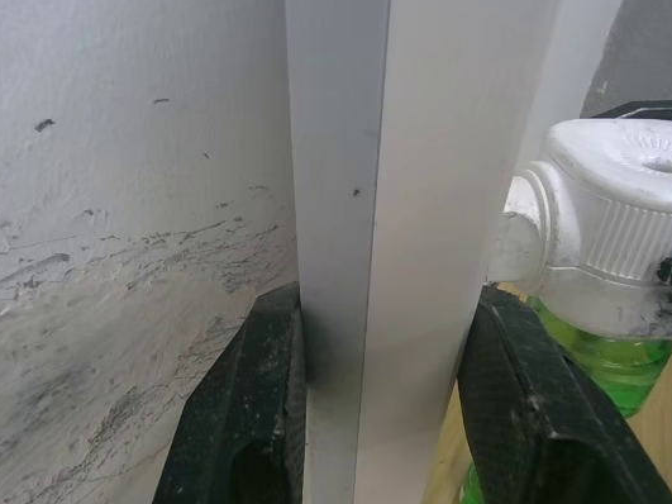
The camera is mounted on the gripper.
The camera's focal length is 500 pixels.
[request] distance from camera to the surface at (117, 115) (inches)?
[reply] About 3.3 inches.
[request] is the surface at (94, 247) closer than 5.9 inches to the camera
Return a boolean.
[reply] True
[request] Please report the distance between the lens and the surface at (387, 122). Measure in inches.
[reply] 2.5 inches.
[request] Now find how far the surface at (443, 126) is from the surface at (387, 122). Measure in inches.
[reply] Roughly 0.3 inches.
[request] Between the surface at (258, 241) and the surface at (0, 343), which is at greater depth?
[reply] It would be the surface at (258, 241).
